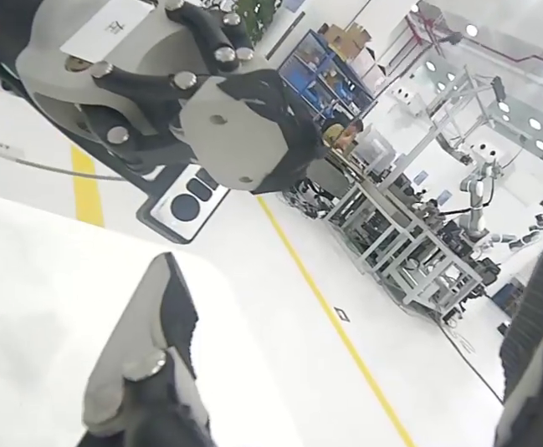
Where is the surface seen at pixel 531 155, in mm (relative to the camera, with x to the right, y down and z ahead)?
(4461, -1175, 5581)

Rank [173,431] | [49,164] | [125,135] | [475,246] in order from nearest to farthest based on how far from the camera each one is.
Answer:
[173,431] < [125,135] < [49,164] < [475,246]

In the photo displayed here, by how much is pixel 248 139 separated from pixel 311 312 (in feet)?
7.608

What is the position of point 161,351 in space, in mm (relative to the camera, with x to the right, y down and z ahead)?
(-23, 28, 88)

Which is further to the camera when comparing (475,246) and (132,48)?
(475,246)

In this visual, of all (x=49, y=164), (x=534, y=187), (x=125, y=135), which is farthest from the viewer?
(x=534, y=187)

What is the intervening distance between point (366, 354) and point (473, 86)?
3.360m

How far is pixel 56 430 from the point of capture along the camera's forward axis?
1.003 feet

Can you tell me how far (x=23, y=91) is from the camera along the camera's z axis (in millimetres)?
216

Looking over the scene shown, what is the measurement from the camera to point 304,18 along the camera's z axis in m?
5.026

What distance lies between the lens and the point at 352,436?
5.422 ft

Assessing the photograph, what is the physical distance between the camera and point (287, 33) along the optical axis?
5.131 meters

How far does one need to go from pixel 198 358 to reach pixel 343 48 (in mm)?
5255

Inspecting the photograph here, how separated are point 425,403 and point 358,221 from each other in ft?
8.133

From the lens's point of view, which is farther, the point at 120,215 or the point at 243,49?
the point at 120,215

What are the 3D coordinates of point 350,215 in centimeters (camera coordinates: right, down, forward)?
(101.8, -8.8, 456.3)

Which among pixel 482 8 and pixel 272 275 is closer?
pixel 272 275

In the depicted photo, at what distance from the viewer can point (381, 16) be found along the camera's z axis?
510.1 cm

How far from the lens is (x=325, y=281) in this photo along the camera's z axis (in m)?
2.968

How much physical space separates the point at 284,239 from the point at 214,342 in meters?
2.603

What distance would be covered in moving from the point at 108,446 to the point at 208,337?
0.430 m

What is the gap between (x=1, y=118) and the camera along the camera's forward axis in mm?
1934

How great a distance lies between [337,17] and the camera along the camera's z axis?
5068mm
